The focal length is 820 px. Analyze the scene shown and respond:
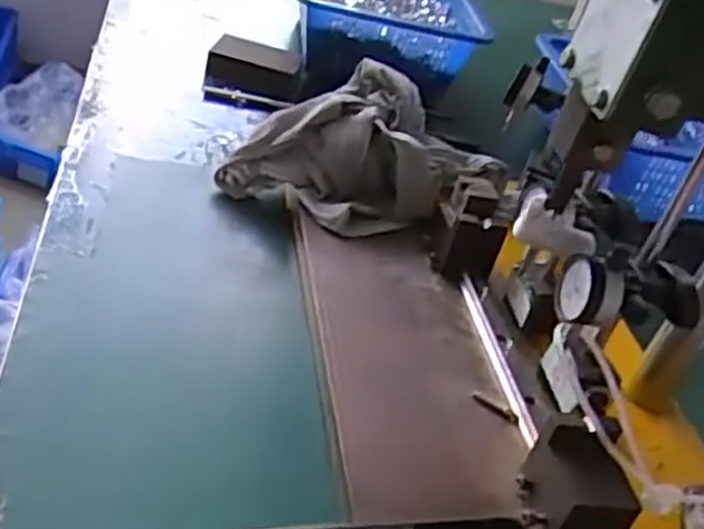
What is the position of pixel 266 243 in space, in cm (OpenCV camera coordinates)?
(-6.8, -1.7, 64.6)

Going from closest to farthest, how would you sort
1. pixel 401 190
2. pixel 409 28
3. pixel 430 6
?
pixel 401 190 → pixel 409 28 → pixel 430 6

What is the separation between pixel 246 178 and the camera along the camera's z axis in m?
0.697

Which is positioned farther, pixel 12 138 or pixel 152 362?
pixel 12 138

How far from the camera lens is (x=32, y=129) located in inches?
80.23

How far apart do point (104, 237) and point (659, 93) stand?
16.01 inches

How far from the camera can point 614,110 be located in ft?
1.309

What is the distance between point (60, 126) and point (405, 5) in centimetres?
130.3

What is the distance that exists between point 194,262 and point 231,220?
77mm

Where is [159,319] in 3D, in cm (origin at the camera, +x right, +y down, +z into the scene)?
(-13.1, 3.7, 55.3)

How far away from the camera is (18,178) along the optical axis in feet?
6.906

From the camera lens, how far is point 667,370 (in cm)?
54.3

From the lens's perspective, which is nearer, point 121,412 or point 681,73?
point 681,73

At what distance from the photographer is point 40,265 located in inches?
22.37

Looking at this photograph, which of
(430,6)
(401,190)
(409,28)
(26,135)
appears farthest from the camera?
(26,135)

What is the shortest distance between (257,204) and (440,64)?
330mm

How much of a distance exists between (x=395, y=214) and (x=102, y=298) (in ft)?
0.802

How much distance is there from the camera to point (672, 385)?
0.545 metres

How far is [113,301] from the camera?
55.7 centimetres

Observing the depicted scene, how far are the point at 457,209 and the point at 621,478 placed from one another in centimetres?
24.8

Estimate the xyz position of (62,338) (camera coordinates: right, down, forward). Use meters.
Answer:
(-0.184, 0.047, 0.515)

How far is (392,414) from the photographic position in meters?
0.498

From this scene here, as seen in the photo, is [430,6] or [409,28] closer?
[409,28]
